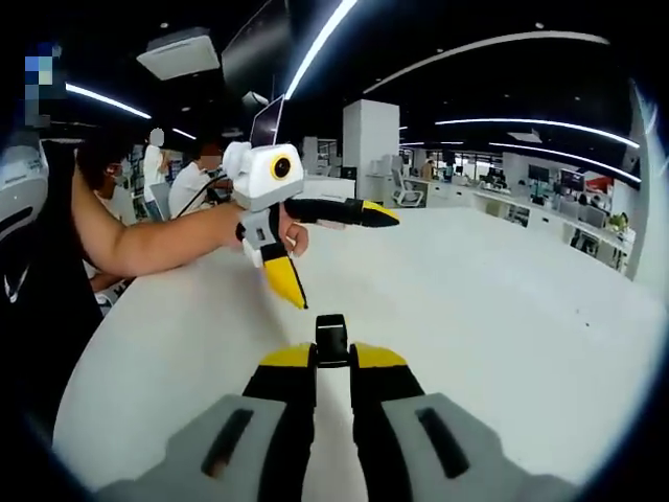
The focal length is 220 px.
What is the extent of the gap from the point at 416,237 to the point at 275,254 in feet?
1.198

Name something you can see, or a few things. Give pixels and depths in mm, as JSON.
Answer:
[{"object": "desk", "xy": [503, 314], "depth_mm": 200}]

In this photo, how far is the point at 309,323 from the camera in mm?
212

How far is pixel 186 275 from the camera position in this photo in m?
0.294

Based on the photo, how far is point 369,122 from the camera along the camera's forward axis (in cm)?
433.4

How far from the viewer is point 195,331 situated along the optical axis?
18.5 cm

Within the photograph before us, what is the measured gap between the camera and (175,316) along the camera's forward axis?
200 mm

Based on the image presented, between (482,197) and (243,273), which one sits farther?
(482,197)

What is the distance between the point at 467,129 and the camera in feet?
13.906

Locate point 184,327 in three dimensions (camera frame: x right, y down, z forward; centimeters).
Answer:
(-16.0, 8.4, 18.6)

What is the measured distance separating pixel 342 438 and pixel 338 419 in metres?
0.015

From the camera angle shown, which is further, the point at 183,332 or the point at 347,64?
the point at 347,64

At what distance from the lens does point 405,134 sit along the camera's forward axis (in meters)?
5.413

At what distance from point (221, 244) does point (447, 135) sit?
630.1 cm

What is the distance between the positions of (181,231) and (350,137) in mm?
5303

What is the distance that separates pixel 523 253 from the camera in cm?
37.4

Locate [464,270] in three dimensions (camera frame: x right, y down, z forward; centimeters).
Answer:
(21.4, 3.4, 31.4)

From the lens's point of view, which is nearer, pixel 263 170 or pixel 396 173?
pixel 263 170
